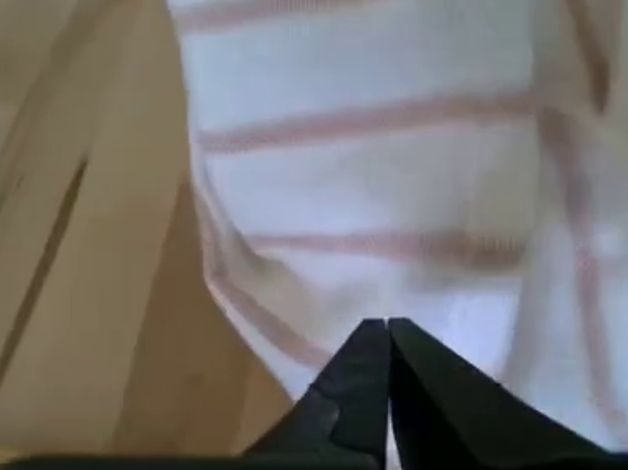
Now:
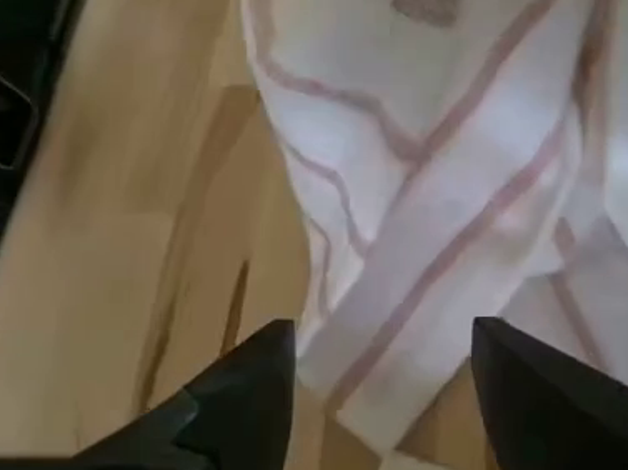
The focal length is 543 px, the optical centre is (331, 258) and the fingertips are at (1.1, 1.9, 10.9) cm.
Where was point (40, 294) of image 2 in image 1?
out of view
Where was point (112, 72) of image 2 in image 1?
out of view
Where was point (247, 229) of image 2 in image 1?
[93, 123]
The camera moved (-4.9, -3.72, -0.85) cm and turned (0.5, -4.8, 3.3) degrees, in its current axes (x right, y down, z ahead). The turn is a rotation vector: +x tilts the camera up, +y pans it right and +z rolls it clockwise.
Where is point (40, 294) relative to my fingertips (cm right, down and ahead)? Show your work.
Same point in image 1: out of view, so can't triangulate
Depth by eye: about 26.7 cm
Right of the camera = (x - centre x) * depth / focal length = (40 - 331) * 26.7 / 543 = -14.3 cm
Down from the camera = (y - centre y) * depth / focal length = (294 - 258) * 26.7 / 543 = 1.8 cm
From the fingertips = (right, down, depth) - fingertips = (-14.3, 1.8, 26.7) - (1.1, 1.9, 10.9) = (-15.4, -0.1, 15.8) cm
Would closing now pinch that exact spot? no
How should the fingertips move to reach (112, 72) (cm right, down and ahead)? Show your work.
Same point in image 1: out of view, so can't triangulate
Depth by eye: about 30.6 cm
Right of the camera: about -12.5 cm
Down from the camera: about -10.6 cm
From the fingertips = (right, down, depth) - fingertips = (-12.5, -10.6, 30.6) - (1.1, 1.9, 10.9) = (-13.6, -12.5, 19.7) cm
Would closing now pinch that exact spot? no
